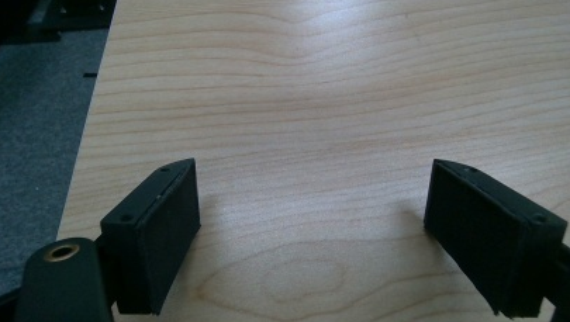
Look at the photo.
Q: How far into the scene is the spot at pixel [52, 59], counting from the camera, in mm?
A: 1046 mm
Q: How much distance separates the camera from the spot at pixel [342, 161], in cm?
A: 11.6 cm
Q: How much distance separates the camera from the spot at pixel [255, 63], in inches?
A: 5.5 in
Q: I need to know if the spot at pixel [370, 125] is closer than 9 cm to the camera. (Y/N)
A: N
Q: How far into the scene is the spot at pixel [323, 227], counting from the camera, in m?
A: 0.104 m
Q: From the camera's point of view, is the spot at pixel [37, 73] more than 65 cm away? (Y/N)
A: Y
